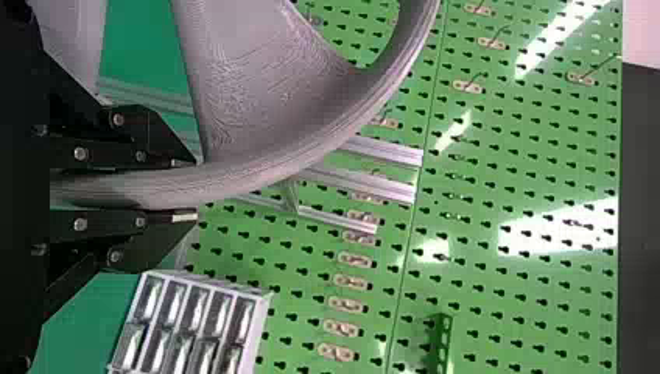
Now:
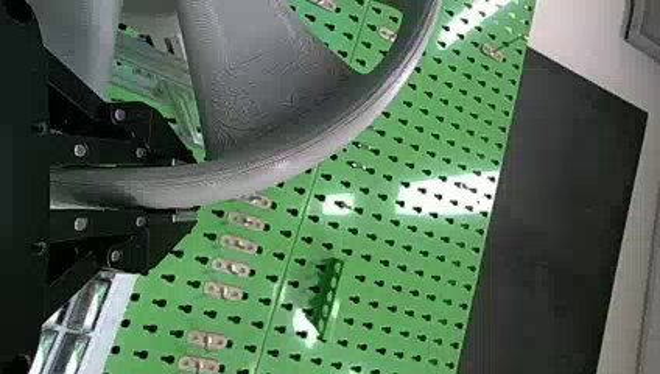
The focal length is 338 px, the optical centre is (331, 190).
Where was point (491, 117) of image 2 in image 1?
[593, 145]
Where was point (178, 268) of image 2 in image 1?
[293, 331]
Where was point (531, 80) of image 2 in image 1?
[634, 91]
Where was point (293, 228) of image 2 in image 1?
[395, 285]
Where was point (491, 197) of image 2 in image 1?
[613, 231]
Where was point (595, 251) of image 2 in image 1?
out of view
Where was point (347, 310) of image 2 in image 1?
[464, 370]
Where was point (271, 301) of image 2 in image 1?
[383, 361]
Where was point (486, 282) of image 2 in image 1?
[631, 333]
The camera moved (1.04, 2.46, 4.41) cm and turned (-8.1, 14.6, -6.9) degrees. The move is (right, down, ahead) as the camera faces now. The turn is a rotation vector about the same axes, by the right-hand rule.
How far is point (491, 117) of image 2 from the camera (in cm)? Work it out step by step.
In image 1: (593, 145)
Lens distortion: small
Corrected for the turn = (593, 145) rotated by (8.1, -14.6, 6.9) degrees = (485, 129)
Parallax in y = 129 - 117 = 12 px
Pixels from centre = 129 - 190 = -61 px
Depth = (focal length * move down - pixels from centre * move ahead) / parallax = (338 * 2.46 - (-61) * 4.41) / 12 = (831.48 - (-269.01)) / 12 = 1100.49 / 12 = 91.7 cm
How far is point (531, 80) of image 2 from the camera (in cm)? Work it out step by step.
In image 1: (634, 91)
Lens distortion: small
Corrected for the turn = (634, 91) rotated by (8.1, -14.6, 6.9) degrees = (524, 87)
Parallax in x = 524 - 531 = -7 px, too small to triangulate
Depth by eye: about 108.9 cm
